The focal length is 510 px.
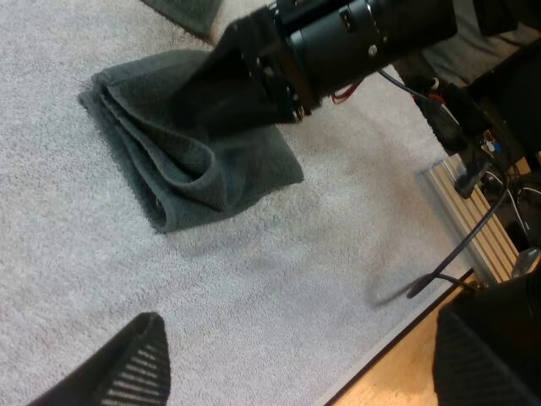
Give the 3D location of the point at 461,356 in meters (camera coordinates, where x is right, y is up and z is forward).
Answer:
(0.032, -0.025, 0.092)

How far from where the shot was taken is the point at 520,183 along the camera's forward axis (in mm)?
1267

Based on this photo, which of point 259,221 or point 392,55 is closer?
point 392,55

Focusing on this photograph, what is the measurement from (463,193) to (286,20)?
1.252ft

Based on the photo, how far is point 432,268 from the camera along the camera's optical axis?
55.9cm

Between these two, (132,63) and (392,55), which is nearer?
(392,55)

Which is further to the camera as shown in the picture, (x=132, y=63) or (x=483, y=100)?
(x=483, y=100)

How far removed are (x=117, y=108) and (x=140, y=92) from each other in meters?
0.022

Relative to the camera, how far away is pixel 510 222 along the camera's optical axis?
1154 millimetres

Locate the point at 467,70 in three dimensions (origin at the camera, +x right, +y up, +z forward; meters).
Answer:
(0.448, 0.342, 1.253)

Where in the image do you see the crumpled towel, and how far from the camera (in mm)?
(187, 13), 495 mm

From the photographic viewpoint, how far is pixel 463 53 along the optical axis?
1.220m

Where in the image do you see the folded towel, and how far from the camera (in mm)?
(203, 160), 402 mm

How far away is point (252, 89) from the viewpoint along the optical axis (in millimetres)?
328

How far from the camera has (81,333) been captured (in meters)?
0.327

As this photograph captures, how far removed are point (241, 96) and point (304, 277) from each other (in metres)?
0.181

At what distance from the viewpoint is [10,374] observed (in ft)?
0.973

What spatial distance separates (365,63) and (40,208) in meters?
0.231

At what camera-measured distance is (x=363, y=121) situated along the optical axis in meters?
0.594
